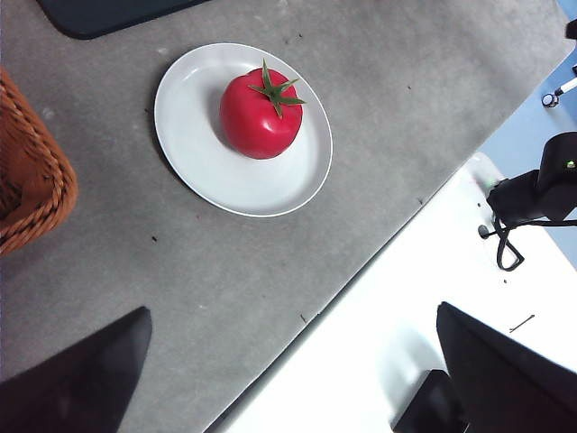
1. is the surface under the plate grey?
yes, it's grey
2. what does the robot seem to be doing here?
moving a tomato to or from a plate
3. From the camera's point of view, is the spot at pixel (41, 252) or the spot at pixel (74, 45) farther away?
spot at pixel (74, 45)
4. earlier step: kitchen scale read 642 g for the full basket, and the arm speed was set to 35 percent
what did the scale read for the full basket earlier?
642 g
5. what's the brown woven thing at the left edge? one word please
basket
